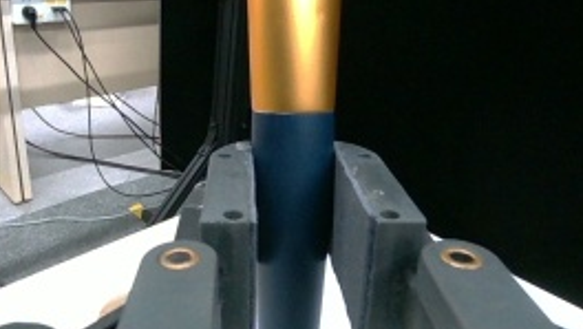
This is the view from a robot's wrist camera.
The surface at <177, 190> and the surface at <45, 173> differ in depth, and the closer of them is the surface at <177, 190>.
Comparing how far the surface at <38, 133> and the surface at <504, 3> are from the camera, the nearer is the surface at <504, 3>.
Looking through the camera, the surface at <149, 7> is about 1.68 m away.
